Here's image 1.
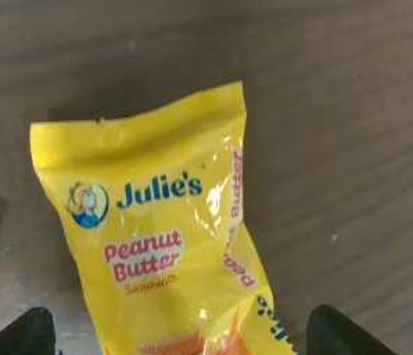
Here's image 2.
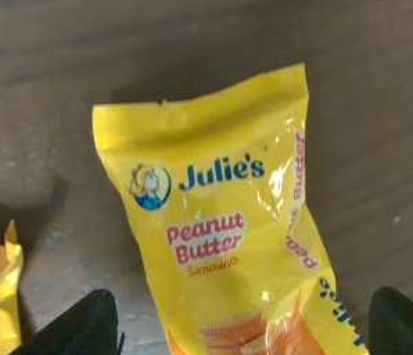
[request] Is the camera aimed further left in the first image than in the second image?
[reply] no
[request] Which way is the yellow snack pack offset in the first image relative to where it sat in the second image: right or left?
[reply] left
